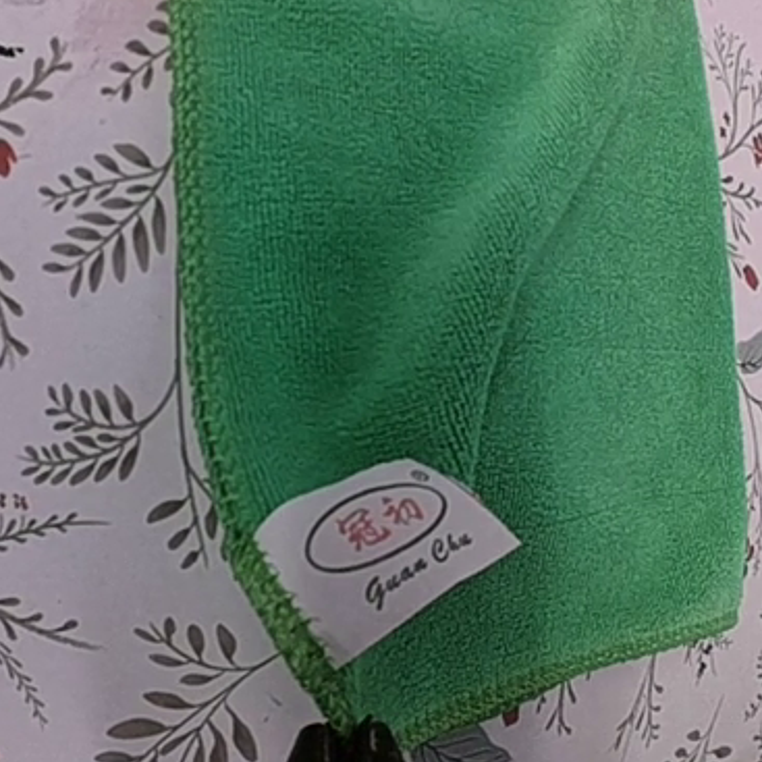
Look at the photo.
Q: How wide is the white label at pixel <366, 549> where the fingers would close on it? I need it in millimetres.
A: 35 mm
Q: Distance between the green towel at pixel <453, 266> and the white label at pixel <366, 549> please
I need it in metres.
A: 0.056 m
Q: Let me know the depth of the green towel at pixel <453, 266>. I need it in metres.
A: 0.135 m
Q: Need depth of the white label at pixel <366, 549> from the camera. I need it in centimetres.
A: 11.6 cm
